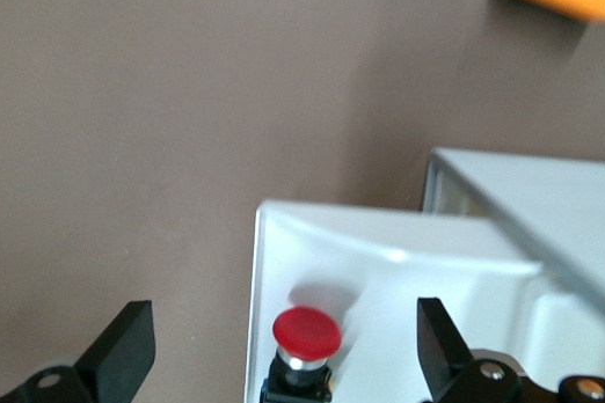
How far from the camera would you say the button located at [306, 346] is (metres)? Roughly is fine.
0.25 metres
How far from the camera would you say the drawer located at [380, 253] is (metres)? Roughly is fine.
0.22 metres
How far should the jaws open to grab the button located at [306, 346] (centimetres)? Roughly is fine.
4 centimetres
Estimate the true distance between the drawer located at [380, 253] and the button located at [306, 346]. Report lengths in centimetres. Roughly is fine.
7 centimetres
